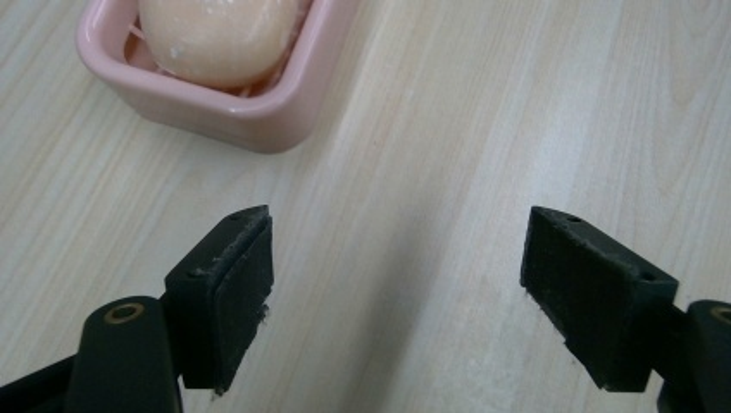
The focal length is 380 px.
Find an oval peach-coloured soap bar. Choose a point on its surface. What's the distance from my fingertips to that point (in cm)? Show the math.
Where the fingertips would meet: at (397, 231), depth ≈ 11.4 cm
Oval peach-coloured soap bar: at (216, 40), depth ≈ 12.5 cm
Forward = object depth − fingertip depth = 12.5 − 11.4 = 1.1 cm
Right of the fingertips ≈ -6.0 cm
Down from the fingertips ≈ -6.3 cm
Straight-line distance = √(forward² + right² + down²) = √(1.1² + (-6.0)² + (-6.3)²) = 8.8 cm
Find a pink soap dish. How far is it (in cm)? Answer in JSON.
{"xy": [259, 116], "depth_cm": 12.9}
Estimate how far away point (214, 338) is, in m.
0.067
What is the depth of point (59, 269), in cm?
14.7
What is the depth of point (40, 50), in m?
0.165
